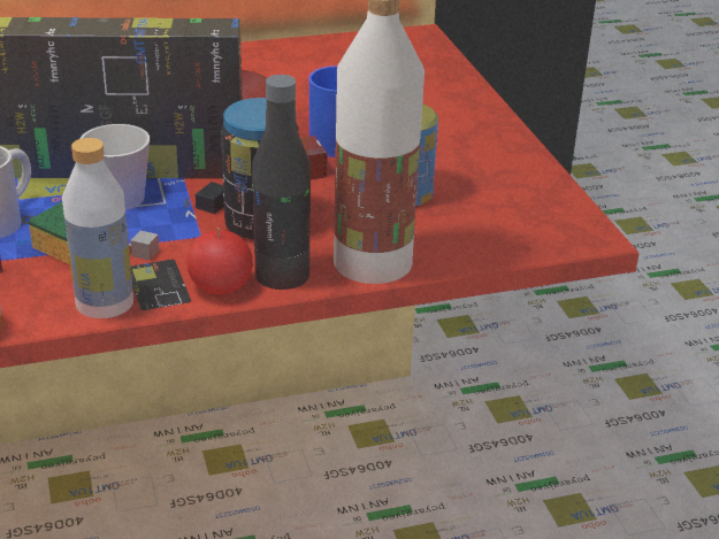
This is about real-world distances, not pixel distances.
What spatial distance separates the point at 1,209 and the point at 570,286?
1.565 metres

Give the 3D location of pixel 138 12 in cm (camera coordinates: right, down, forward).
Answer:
(-33.2, -38.7, 180.2)

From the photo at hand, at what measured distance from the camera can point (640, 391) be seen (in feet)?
7.705

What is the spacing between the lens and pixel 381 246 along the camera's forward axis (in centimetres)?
127.8

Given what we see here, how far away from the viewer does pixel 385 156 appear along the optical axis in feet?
3.995

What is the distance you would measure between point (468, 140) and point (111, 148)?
0.468 metres

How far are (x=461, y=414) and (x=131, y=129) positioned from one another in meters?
1.066

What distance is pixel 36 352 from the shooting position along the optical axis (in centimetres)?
121.1

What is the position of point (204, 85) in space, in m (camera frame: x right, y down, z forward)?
(-0.183, -0.217, 1.413)

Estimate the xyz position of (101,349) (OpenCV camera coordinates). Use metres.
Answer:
(-0.265, 0.083, 1.233)

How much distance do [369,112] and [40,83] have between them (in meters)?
0.442

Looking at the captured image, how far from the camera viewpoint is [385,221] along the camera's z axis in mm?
1261

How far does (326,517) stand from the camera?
204.1 cm

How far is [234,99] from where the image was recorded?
4.675ft

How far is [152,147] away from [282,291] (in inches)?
11.57

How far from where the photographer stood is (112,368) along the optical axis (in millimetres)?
2148

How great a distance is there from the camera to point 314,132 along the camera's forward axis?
60.42 inches
